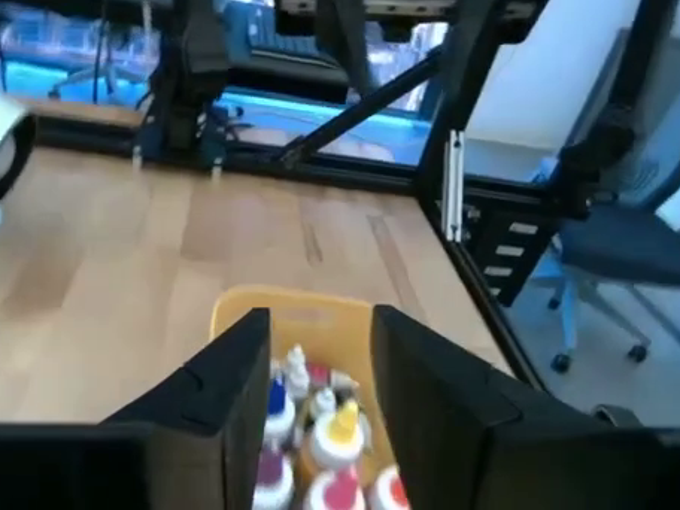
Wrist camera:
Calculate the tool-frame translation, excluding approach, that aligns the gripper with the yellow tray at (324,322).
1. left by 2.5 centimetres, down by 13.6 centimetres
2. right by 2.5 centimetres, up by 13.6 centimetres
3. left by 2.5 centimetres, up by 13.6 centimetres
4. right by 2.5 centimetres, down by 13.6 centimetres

4

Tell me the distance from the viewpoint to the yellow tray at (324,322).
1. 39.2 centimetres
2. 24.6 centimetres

1

